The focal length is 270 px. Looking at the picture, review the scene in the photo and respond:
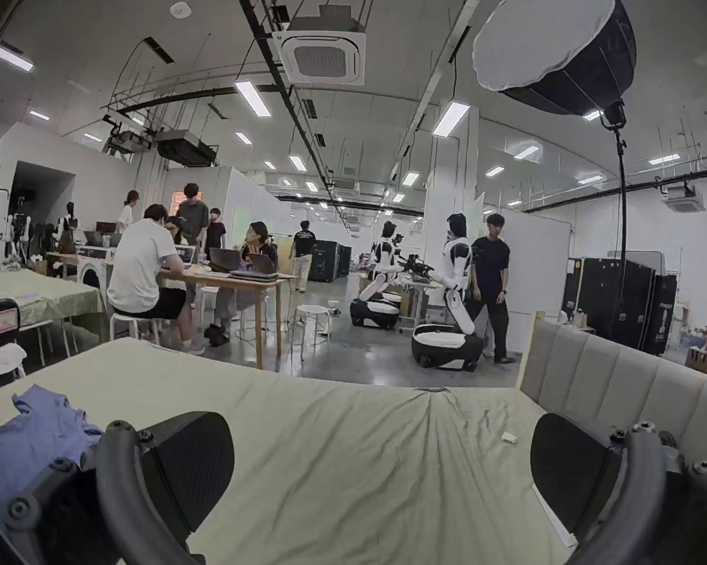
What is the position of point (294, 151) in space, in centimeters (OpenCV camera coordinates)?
(-185.2, -388.9, 730.3)

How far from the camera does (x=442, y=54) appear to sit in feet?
9.360

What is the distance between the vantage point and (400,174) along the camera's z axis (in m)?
7.674

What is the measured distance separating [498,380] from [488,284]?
1.064 metres

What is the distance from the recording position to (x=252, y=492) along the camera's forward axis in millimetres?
437

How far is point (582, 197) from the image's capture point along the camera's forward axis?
5.372m

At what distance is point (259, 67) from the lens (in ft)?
12.649

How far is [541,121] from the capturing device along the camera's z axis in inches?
179.93

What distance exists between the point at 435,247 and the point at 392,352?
11.442 feet

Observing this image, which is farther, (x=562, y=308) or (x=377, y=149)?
(x=377, y=149)

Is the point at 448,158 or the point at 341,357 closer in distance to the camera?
the point at 341,357

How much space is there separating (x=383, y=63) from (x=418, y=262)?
448.5 centimetres

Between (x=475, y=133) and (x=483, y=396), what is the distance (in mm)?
6340

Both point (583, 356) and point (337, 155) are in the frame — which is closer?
point (583, 356)

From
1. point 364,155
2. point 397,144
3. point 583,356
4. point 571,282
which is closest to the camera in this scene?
point 583,356

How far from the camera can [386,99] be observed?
5.462m

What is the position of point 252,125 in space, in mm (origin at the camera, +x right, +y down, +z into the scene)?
(-3037, -4515, 6606)

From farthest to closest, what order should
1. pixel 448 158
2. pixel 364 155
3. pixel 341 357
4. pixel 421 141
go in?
pixel 364 155, pixel 421 141, pixel 448 158, pixel 341 357

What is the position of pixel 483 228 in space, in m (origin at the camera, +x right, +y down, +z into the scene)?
(1.830, -0.773, 3.453)

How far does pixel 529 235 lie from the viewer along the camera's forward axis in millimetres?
2655

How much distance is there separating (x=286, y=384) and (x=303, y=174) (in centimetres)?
814.2

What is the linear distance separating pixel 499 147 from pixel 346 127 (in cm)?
428.7

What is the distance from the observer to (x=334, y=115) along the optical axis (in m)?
6.464
